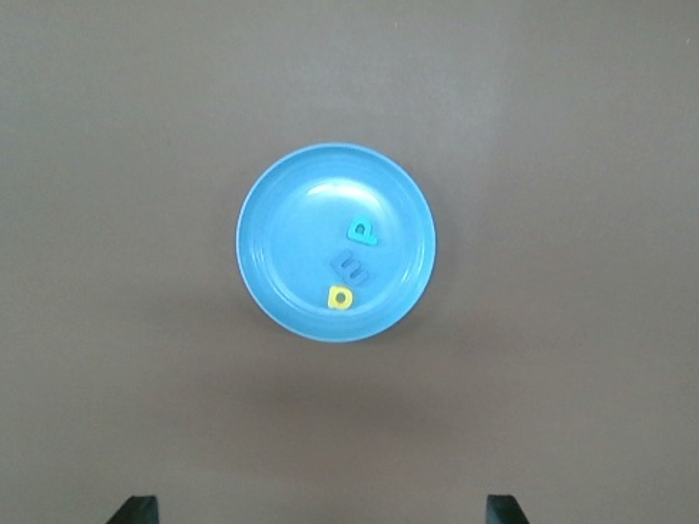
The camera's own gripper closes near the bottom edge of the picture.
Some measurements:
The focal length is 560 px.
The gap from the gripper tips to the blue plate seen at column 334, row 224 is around 422 mm.
